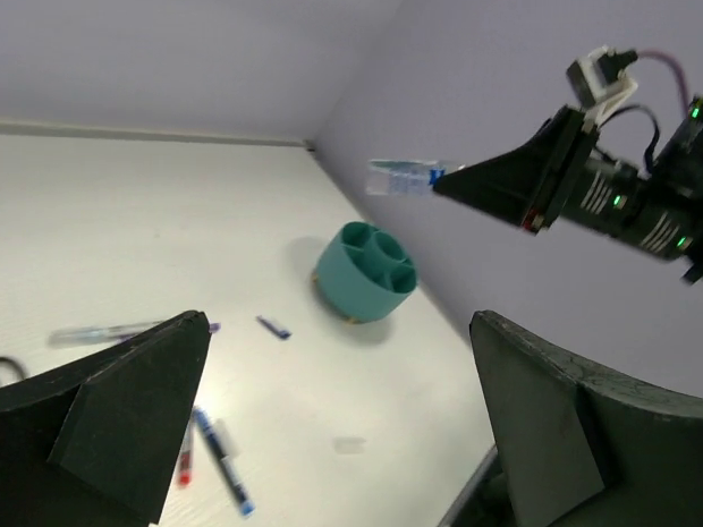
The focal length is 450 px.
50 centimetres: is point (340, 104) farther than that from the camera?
Yes

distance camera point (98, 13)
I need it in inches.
About 22 inches

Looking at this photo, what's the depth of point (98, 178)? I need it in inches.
About 23 inches

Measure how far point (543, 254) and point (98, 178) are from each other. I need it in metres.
About 0.72 metres

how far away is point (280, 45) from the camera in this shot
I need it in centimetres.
About 79 centimetres

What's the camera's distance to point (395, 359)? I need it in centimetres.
About 70 centimetres

